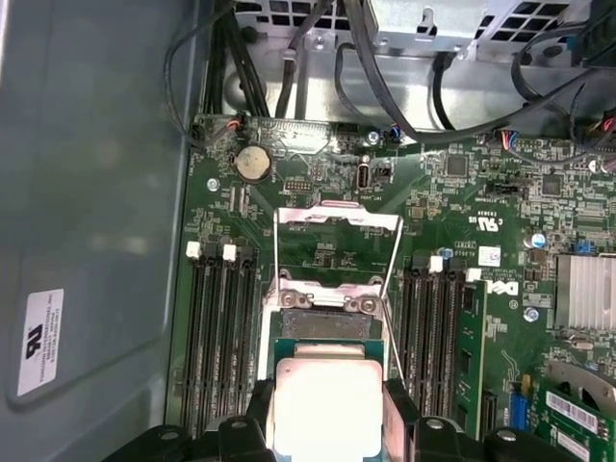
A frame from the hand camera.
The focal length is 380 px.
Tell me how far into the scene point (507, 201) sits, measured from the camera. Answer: 229 millimetres
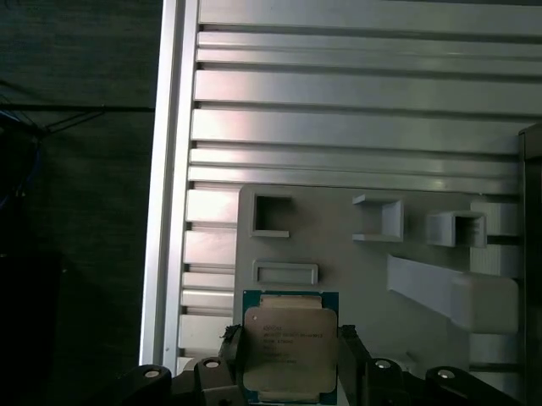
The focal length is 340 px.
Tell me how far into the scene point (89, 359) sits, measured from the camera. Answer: 1137 millimetres
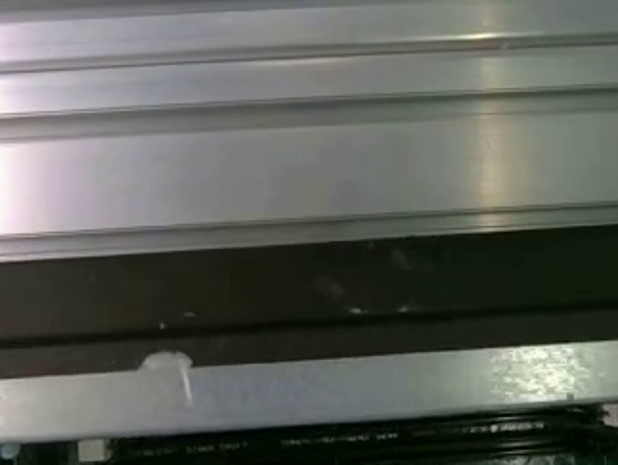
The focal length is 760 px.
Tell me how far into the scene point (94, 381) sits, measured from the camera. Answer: 74 millimetres
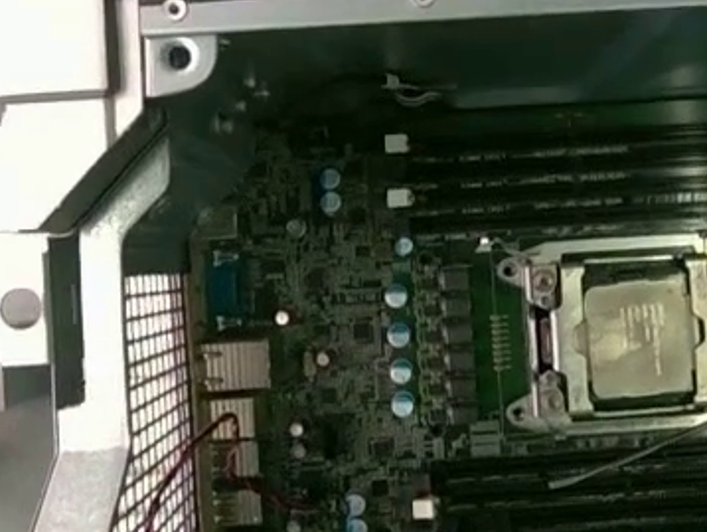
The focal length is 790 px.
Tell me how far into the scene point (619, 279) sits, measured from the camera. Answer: 293 millimetres
